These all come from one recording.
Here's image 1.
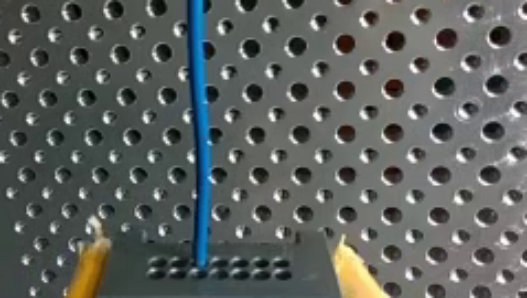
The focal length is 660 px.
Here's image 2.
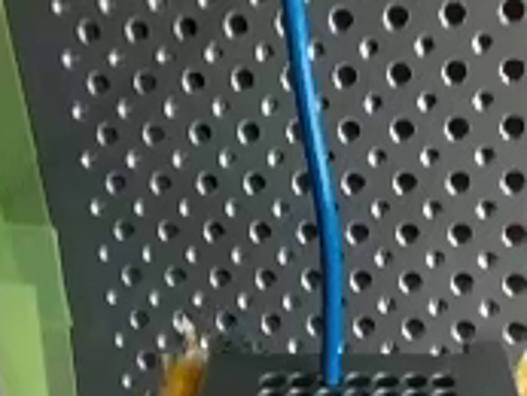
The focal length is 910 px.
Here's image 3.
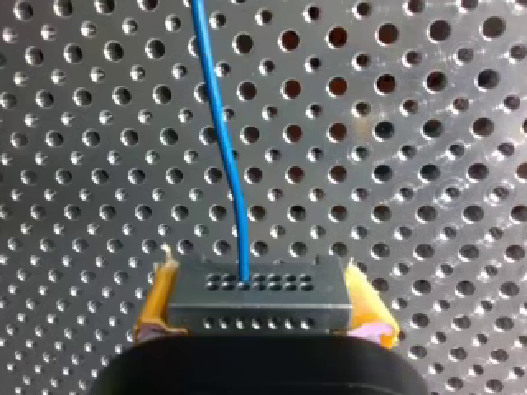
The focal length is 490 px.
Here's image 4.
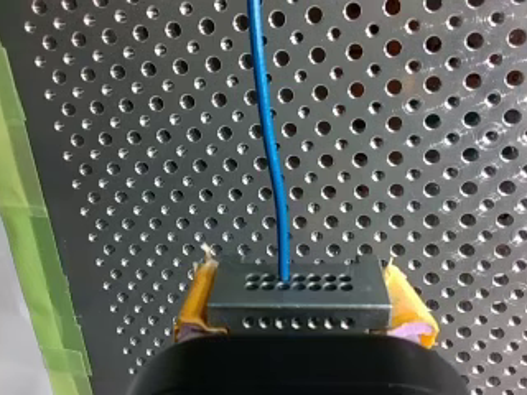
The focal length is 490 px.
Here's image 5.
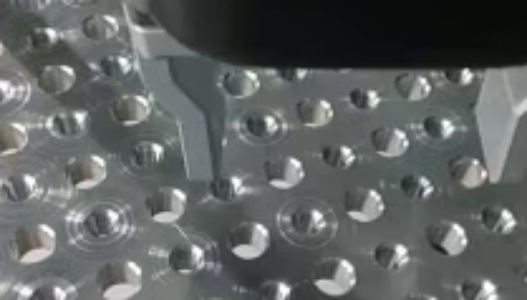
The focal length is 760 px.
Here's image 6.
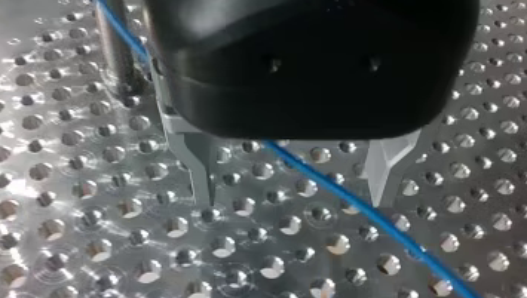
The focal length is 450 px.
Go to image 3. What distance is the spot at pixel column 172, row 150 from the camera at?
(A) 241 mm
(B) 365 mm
(A) 241 mm

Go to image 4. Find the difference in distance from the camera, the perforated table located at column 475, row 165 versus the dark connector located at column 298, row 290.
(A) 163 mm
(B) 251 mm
(A) 163 mm

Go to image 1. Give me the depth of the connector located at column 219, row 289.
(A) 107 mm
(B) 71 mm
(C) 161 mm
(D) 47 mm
(A) 107 mm

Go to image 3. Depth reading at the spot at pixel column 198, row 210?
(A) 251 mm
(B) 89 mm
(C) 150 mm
(A) 251 mm

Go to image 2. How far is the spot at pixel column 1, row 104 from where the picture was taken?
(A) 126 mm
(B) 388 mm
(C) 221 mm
(B) 388 mm

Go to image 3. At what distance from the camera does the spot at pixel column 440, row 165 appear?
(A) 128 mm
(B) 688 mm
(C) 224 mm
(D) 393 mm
(C) 224 mm

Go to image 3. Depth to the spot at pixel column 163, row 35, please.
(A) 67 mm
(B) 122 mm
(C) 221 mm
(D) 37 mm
(C) 221 mm

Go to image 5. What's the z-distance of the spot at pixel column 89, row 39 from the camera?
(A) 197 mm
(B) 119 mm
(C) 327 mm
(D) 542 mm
(A) 197 mm

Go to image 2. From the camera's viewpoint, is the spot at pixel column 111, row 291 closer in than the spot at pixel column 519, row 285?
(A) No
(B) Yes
(A) No

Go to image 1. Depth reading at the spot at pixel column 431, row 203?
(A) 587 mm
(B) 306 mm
(B) 306 mm

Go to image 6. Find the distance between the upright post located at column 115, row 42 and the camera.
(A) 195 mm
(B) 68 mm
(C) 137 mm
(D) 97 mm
(A) 195 mm

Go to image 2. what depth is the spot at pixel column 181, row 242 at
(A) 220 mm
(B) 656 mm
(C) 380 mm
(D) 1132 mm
(C) 380 mm

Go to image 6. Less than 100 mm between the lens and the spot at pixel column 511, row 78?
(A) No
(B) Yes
(A) No

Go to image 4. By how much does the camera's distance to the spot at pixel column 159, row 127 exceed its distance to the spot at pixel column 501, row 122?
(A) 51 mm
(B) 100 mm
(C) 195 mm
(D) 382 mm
(A) 51 mm

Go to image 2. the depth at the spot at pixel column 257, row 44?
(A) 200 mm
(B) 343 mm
(B) 343 mm

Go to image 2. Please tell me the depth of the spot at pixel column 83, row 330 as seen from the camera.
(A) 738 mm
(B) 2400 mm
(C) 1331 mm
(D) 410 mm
(D) 410 mm

